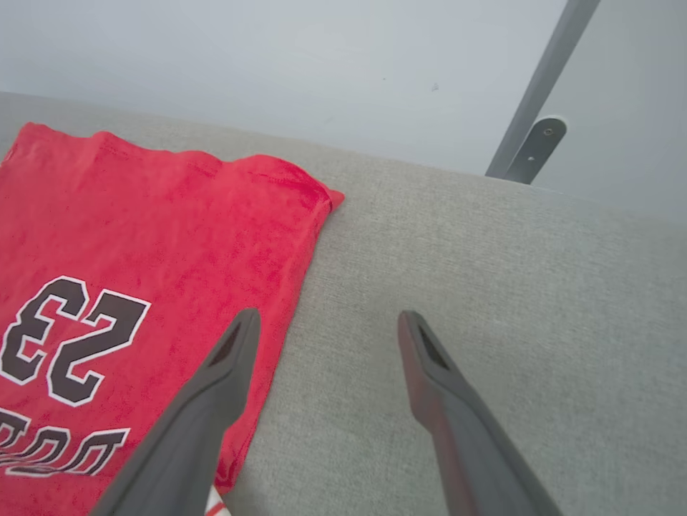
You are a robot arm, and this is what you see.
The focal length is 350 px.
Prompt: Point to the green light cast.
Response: green light cast not visible

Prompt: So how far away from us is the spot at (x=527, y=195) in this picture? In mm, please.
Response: ~323 mm

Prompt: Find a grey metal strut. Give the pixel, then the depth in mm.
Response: (x=549, y=71), 426 mm

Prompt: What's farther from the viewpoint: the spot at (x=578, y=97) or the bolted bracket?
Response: the bolted bracket

